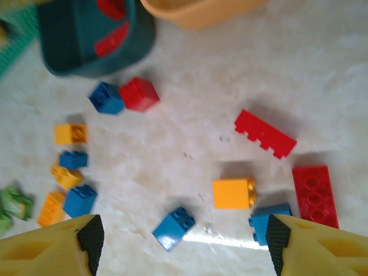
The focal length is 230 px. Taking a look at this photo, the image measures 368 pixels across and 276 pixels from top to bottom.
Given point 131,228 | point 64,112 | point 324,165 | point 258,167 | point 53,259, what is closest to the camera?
point 53,259

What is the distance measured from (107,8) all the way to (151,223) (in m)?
0.307

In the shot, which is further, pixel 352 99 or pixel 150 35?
pixel 150 35

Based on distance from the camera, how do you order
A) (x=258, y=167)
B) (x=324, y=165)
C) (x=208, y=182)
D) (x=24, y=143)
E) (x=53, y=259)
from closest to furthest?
(x=53, y=259) < (x=324, y=165) < (x=258, y=167) < (x=208, y=182) < (x=24, y=143)

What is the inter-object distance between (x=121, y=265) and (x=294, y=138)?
1.000 ft

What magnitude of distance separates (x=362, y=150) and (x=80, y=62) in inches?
15.76

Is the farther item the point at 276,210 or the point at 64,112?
the point at 64,112

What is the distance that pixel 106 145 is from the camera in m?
0.354

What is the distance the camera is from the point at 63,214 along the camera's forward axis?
387 mm

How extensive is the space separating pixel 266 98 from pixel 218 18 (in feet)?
0.356

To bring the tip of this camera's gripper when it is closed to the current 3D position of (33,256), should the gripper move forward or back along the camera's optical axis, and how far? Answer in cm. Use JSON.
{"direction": "back", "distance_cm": 2.4}

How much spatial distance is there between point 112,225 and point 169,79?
0.779ft

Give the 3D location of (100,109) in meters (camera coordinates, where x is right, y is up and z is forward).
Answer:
(-0.112, 0.041, 0.303)

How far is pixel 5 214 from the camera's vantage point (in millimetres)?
456

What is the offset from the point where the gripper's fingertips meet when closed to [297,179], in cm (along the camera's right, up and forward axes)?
(11.3, -0.4, 13.4)

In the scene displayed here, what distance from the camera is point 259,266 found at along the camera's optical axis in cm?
26.2

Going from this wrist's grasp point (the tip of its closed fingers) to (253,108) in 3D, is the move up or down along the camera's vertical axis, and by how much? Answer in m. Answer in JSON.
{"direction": "up", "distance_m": 0.073}

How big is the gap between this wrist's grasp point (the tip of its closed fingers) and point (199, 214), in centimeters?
20.9

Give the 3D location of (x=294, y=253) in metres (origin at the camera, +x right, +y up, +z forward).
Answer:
(0.036, -0.036, 0.072)

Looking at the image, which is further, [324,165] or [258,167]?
[258,167]

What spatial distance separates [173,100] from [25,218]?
1.195 ft

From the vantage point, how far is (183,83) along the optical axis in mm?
300

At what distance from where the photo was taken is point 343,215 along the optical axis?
8.98 inches

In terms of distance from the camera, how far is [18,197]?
0.427m

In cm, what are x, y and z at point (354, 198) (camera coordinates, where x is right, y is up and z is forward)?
(17.1, -5.8, 22.5)

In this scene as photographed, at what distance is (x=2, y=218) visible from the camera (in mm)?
453

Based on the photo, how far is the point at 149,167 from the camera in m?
0.323
